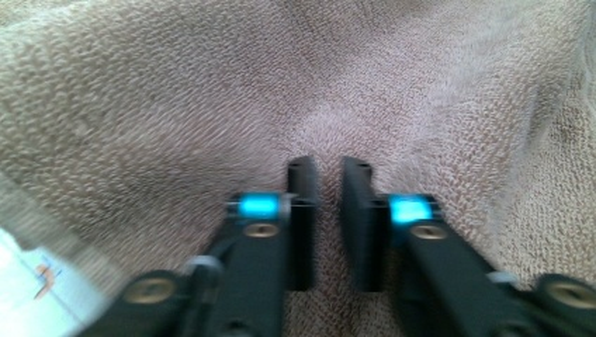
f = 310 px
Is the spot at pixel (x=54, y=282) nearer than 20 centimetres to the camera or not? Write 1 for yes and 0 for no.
1
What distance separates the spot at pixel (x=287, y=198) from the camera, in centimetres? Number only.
8.1
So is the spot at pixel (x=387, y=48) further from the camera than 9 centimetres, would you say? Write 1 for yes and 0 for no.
1
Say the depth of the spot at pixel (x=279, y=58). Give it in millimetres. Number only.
144
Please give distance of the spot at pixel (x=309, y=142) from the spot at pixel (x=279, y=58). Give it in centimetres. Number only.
5.0
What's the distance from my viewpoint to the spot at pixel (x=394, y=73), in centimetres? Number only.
15.4
